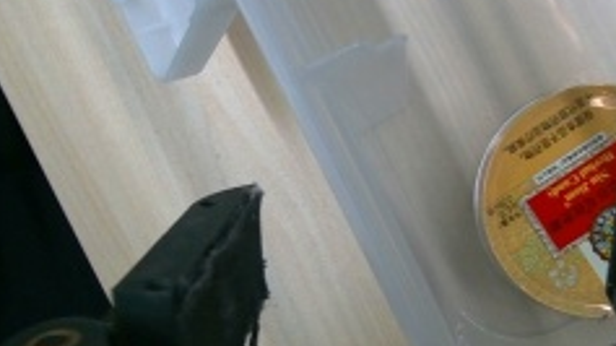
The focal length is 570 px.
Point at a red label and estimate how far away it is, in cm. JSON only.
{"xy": [567, 206], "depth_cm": 16.6}
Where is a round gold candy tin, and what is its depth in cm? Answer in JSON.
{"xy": [593, 141], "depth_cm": 16.5}
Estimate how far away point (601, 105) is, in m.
0.165
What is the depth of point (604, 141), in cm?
16.5
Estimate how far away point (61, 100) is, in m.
0.198
